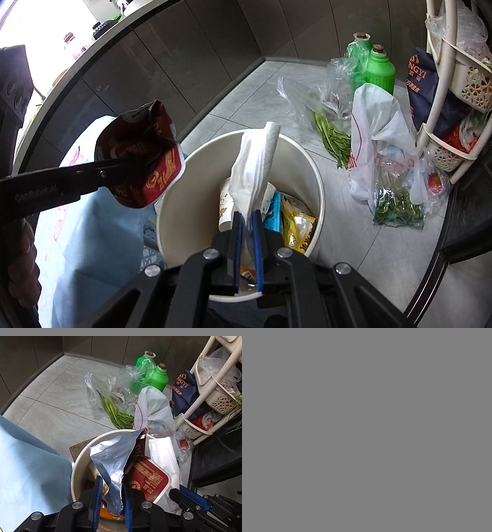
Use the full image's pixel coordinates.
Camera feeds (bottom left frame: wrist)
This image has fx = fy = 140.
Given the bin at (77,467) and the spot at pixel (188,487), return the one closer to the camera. Going with the bin at (77,467).
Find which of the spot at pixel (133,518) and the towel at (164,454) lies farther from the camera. Looks like the towel at (164,454).
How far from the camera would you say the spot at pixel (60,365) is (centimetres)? Close to 102.3 centimetres.
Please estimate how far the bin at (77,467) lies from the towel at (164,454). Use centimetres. It's about 13.7 centimetres.
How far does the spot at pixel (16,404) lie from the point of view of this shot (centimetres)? The spot at pixel (16,404) sits about 75.2 centimetres away.
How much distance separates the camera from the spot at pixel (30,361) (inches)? Estimated at 29.3 inches.
